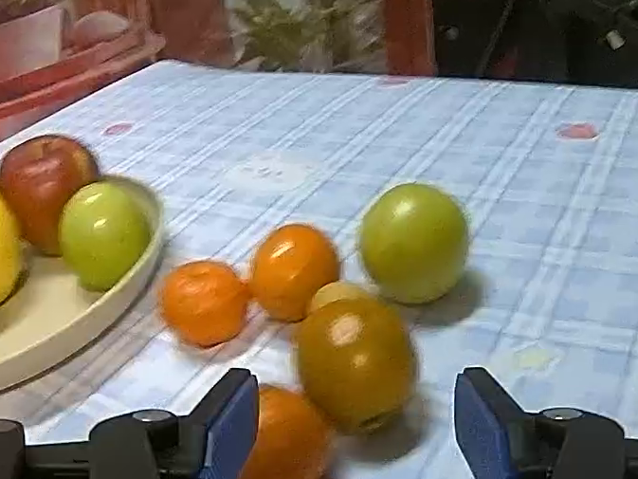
Input: Set the gripper width for the dark orange: how wide is it? Use centimetres. Just the number.
Output: 3.8
Input: What's the distance from my viewpoint to the dark orange? Use centimetres. Just the number.
Output: 21.6
